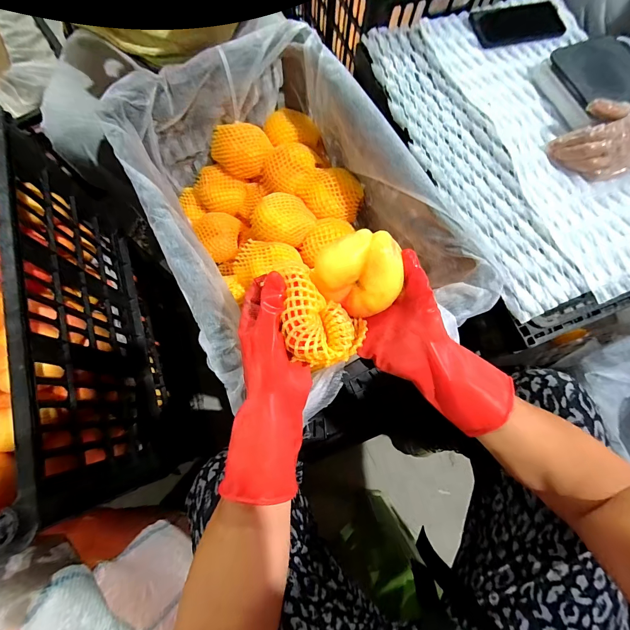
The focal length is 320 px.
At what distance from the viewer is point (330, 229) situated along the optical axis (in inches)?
20.01

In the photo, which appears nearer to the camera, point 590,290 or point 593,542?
point 593,542

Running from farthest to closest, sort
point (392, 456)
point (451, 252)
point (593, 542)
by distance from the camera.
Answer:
point (392, 456), point (451, 252), point (593, 542)

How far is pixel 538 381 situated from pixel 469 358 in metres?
0.122

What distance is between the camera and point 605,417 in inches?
22.29

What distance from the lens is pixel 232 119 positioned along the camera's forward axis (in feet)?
1.801

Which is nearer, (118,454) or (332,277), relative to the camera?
(332,277)

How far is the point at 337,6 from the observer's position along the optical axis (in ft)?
2.151

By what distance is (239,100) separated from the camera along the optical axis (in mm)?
524

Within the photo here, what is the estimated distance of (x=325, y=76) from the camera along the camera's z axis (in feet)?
1.525

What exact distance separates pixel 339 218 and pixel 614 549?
0.484m

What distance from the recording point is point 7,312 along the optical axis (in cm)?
31.6

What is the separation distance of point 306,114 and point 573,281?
1.696 ft

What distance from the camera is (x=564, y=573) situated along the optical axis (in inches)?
12.54

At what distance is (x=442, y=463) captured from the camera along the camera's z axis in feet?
2.649

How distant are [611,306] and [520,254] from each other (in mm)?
143

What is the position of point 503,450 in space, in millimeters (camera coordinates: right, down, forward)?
(186, 134, 313)

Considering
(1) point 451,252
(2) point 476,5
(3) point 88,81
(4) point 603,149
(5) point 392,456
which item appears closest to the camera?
(1) point 451,252

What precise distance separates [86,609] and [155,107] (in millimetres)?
603

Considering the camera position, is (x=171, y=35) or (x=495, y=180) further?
(x=171, y=35)

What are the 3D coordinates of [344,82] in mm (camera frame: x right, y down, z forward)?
(41, -326, 445)

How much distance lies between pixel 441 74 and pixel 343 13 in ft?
0.910

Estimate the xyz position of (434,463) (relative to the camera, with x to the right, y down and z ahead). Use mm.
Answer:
(304, 376, 805)
